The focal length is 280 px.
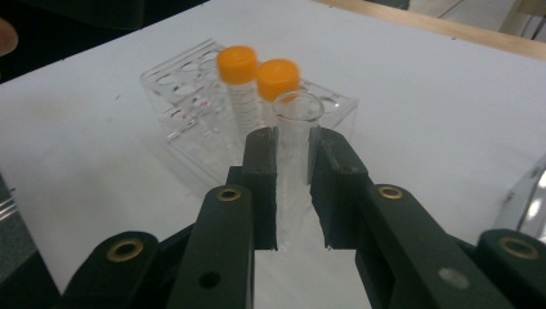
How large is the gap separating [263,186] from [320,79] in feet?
0.93

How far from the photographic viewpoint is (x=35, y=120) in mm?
316

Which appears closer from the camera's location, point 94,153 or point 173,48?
point 94,153

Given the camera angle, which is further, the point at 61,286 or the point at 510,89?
the point at 510,89

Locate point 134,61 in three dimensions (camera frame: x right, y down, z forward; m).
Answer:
(-0.194, -0.131, 0.391)

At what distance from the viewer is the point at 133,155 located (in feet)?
0.89

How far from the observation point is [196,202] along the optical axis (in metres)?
0.23

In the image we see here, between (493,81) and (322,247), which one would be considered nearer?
(322,247)

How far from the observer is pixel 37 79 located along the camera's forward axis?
0.38 m

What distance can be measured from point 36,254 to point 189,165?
0.428 ft

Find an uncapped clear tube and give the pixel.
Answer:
(296, 129)

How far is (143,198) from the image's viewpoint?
23.6 cm

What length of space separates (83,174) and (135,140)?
5.5cm

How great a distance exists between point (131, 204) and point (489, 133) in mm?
327

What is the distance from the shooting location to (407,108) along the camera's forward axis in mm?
290

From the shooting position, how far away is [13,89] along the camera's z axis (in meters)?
0.36

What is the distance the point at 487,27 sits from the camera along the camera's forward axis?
5.859 feet

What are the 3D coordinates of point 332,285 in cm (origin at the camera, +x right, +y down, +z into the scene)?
(3.9, 8.5, 18.0)
